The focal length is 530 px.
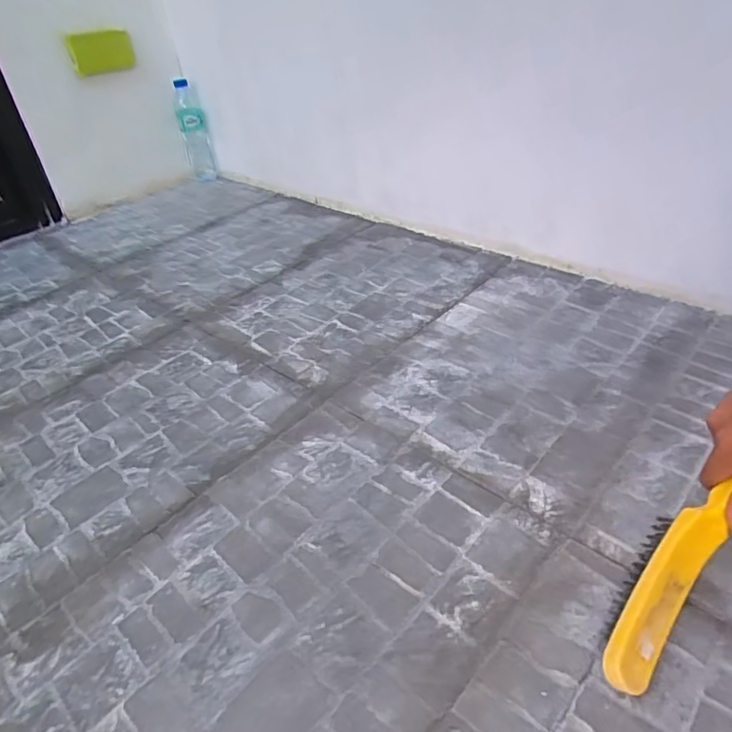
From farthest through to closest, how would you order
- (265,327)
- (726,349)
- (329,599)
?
1. (265,327)
2. (726,349)
3. (329,599)

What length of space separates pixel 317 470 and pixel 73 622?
0.813ft

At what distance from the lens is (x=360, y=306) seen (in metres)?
0.796

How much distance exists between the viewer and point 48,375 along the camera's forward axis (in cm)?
72.8

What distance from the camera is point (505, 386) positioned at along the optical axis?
0.631m

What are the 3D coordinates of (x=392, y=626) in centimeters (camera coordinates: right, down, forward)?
(2.0, 20.4, 41.6)

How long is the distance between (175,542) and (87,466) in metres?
0.165

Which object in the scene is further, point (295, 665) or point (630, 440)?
point (630, 440)

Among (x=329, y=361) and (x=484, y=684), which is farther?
(x=329, y=361)

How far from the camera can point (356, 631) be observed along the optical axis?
414 mm

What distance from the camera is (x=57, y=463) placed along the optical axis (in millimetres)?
585

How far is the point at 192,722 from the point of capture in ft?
1.219

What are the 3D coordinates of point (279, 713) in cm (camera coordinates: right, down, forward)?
(-6.2, 24.5, 37.2)

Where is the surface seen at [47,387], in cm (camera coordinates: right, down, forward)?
(-43.0, 2.9, 70.5)

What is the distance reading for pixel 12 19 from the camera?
96.2 cm

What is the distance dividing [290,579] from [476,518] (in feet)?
0.576

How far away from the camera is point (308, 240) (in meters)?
1.009

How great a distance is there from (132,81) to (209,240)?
1.467ft

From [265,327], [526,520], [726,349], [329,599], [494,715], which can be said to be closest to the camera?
[494,715]

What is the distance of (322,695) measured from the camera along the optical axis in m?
0.380

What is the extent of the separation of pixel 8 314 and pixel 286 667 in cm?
78.3

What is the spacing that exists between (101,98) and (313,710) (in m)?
1.243

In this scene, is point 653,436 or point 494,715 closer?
point 494,715
